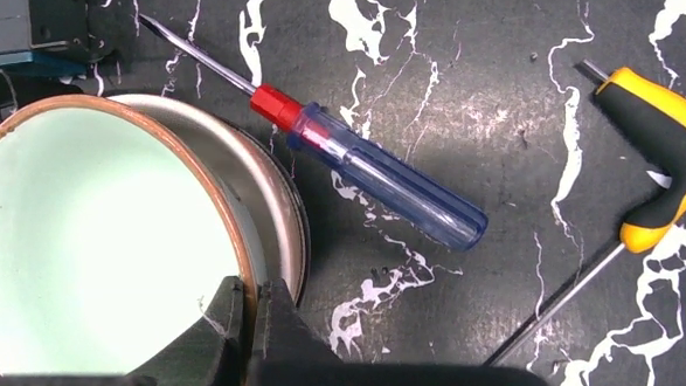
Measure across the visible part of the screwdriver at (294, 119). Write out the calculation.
Actual size ~ 19.4 cm
Endpoints: (140, 20), (479, 239)
Size in the image = sqrt((479 - 140)**2 + (239 - 20)**2) = 404 px
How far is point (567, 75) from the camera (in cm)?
21.2
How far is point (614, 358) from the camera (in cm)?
22.1
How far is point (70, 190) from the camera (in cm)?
18.1
